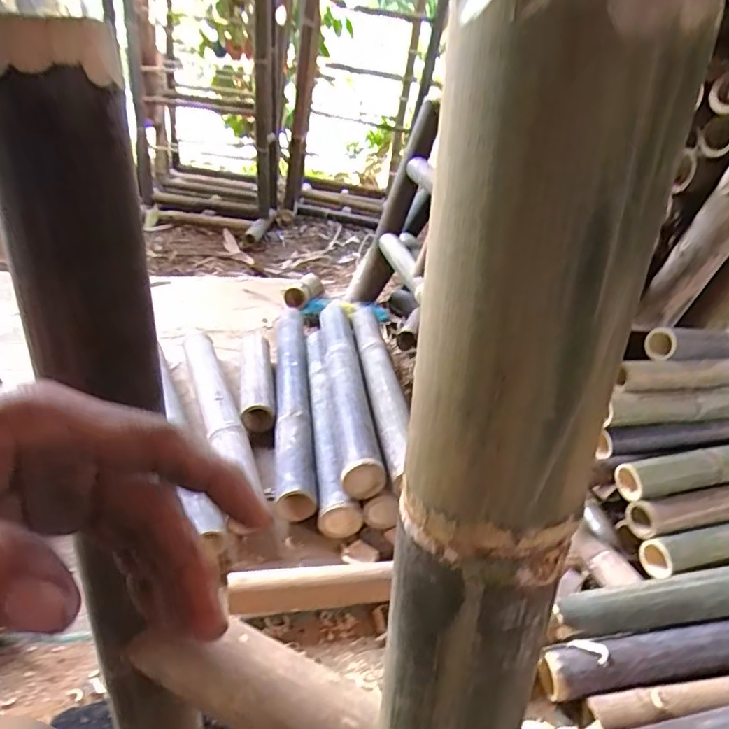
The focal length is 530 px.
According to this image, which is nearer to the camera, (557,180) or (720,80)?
(557,180)

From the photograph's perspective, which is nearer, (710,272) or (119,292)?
(119,292)

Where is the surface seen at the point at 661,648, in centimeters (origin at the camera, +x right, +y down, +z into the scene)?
(38.9, 37.2, 69.9)

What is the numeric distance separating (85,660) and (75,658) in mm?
12

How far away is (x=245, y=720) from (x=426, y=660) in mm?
155

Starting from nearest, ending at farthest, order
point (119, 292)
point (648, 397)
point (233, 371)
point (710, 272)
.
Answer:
point (119, 292) < point (648, 397) < point (710, 272) < point (233, 371)

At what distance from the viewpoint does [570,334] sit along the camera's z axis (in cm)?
14.2

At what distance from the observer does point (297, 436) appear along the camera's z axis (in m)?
0.995

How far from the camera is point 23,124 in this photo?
0.714 ft

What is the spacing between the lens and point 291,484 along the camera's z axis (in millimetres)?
893

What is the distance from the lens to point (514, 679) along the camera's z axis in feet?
0.670

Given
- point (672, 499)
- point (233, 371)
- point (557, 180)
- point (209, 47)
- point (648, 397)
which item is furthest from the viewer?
point (209, 47)

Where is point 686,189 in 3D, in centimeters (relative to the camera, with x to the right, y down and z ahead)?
(61.4, -33.3, 101.8)

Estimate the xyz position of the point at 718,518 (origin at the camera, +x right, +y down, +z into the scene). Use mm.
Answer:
(559, 243, 843)

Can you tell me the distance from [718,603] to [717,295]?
2.178ft

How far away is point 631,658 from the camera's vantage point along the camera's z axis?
68.9 cm

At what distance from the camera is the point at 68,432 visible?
19.1 centimetres

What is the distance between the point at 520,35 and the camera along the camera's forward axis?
119mm

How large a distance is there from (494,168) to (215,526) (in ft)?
2.576

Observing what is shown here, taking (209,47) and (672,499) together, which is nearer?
(672,499)

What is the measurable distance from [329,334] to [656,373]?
2.225ft

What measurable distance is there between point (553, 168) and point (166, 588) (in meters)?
0.212

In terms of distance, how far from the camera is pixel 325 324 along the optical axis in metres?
1.315
